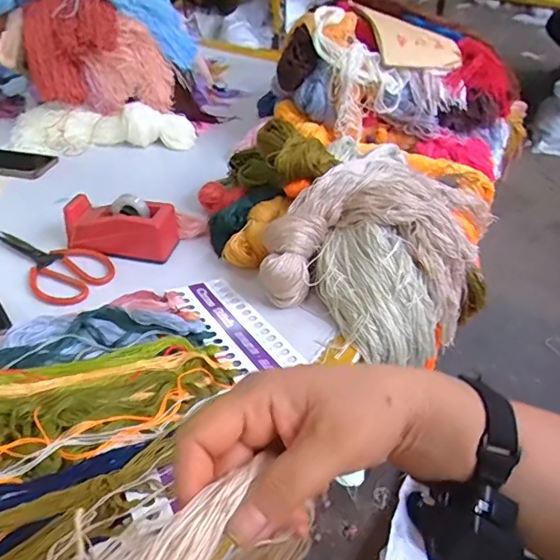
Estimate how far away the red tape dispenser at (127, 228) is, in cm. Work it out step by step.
Edges: (64, 222), (179, 235)
Real size ≈ 16.3 cm
Size in pixels = sqrt((179 - 64)^2 + (235 - 222)^2) = 116 px
Focal length ≈ 480 px
Depth = focal length * real size / size in pixels = 480 * 16.3 / 116 = 67.4 cm
